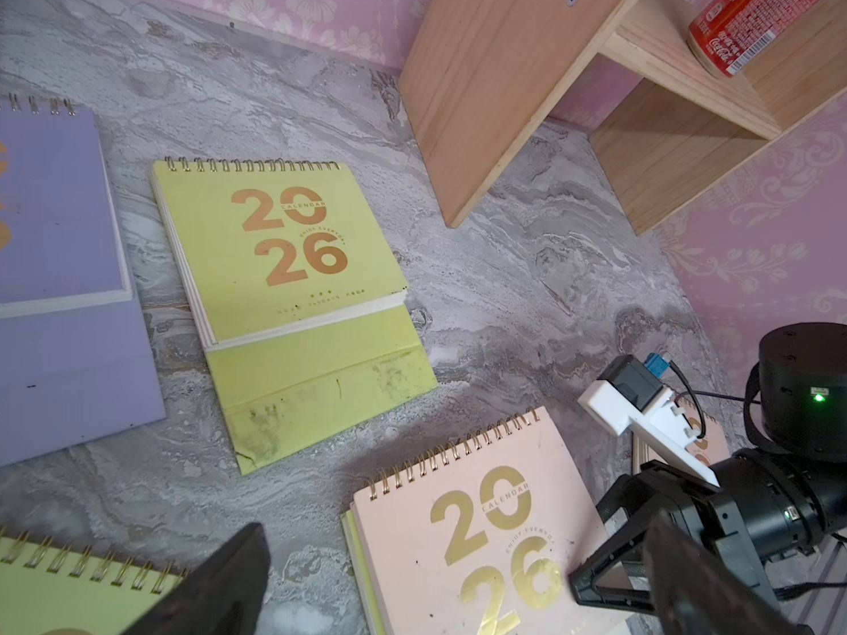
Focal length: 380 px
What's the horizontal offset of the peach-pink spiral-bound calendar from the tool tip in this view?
Right: 15 mm.
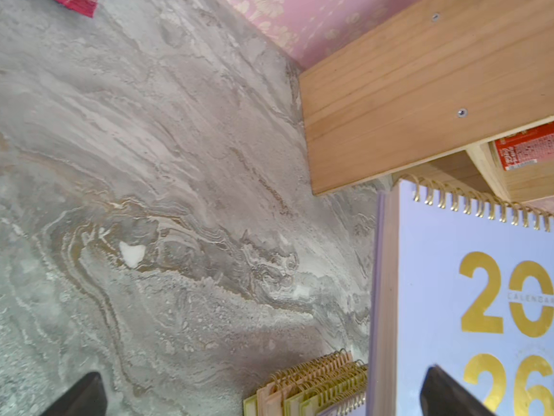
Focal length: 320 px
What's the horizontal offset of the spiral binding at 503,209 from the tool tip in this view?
Right: 122 mm.
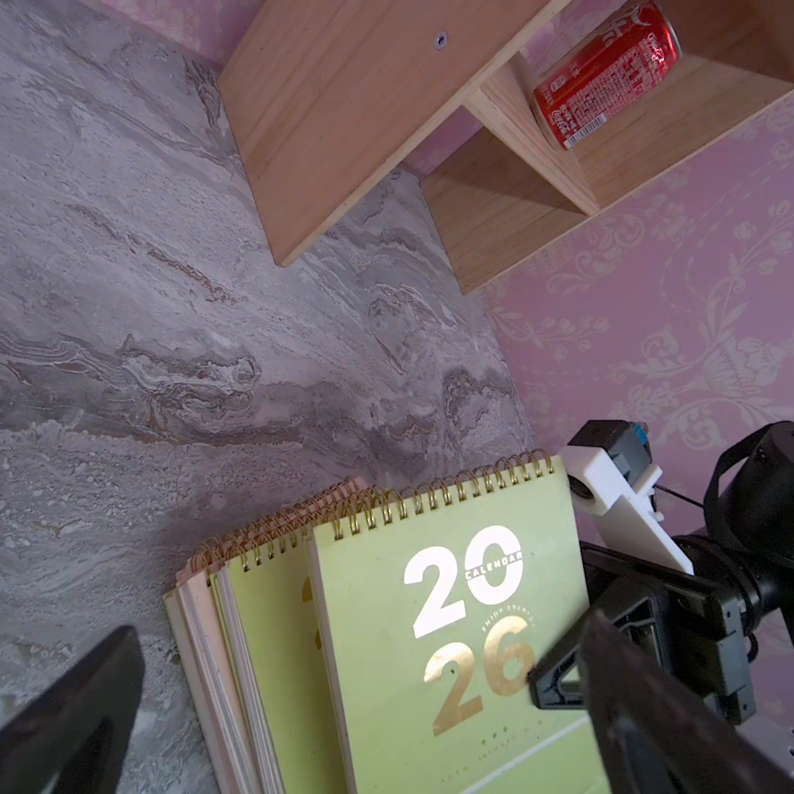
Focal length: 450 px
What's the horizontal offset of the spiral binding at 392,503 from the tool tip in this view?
Right: 13 mm.
